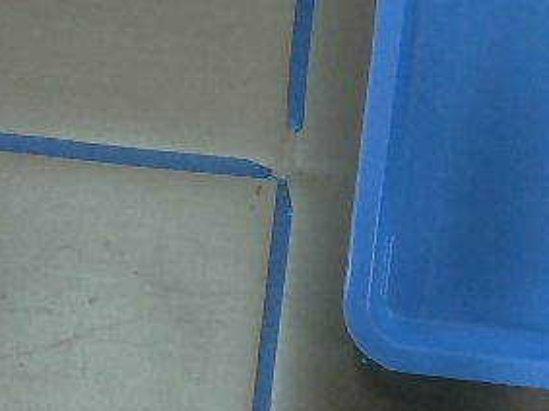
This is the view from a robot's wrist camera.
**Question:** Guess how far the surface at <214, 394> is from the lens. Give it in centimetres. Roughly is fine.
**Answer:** Looks like 51 cm.

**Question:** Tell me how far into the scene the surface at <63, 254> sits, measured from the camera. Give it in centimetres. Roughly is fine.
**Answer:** Estimated at 51 cm.

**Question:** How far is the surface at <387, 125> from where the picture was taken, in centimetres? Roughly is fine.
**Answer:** Close to 47 cm.

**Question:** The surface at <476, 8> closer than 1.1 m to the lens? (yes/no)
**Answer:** Yes.

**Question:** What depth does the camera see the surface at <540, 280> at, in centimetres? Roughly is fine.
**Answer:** 50 cm or so.

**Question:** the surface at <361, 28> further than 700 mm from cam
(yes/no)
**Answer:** No.

